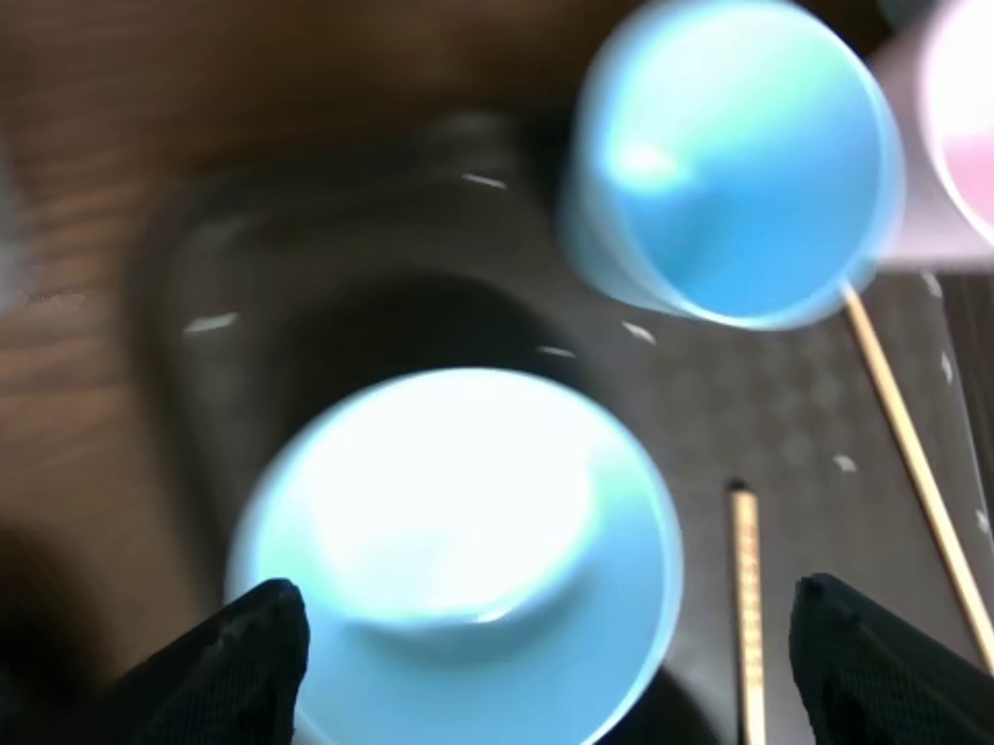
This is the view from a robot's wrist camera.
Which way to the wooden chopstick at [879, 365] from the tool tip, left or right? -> My answer: right.
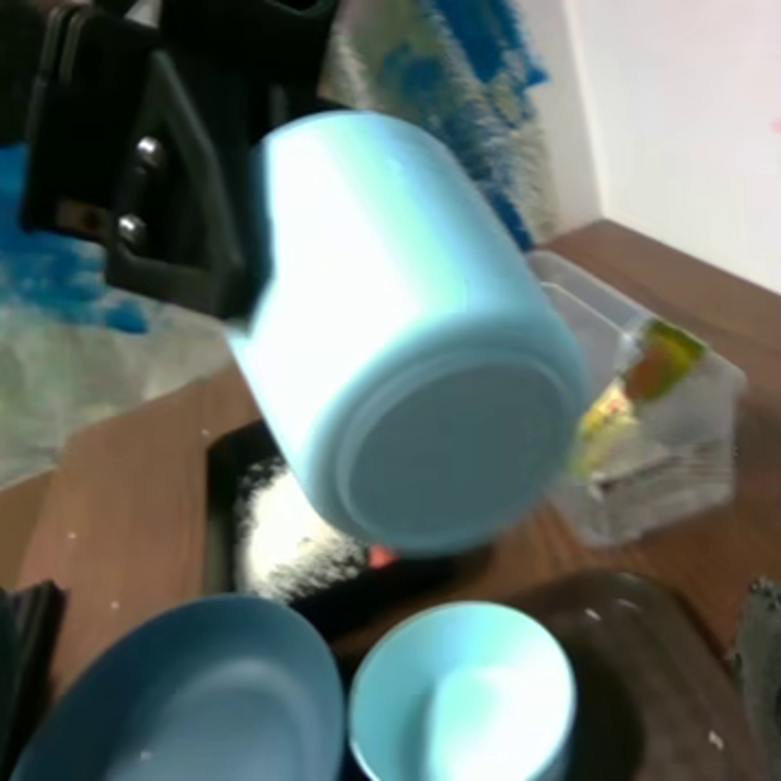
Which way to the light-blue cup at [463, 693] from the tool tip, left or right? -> My answer: right.
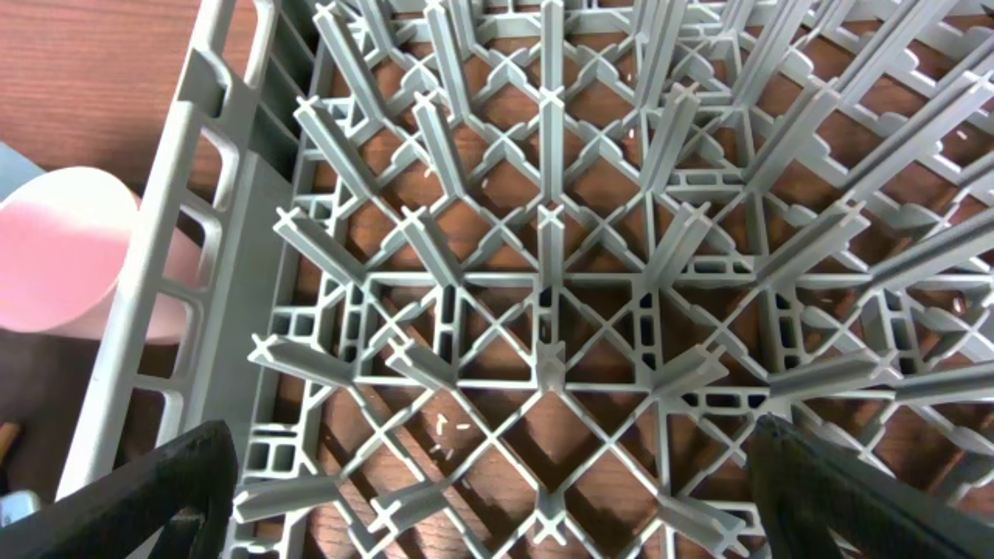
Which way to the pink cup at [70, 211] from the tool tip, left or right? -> My answer: left.
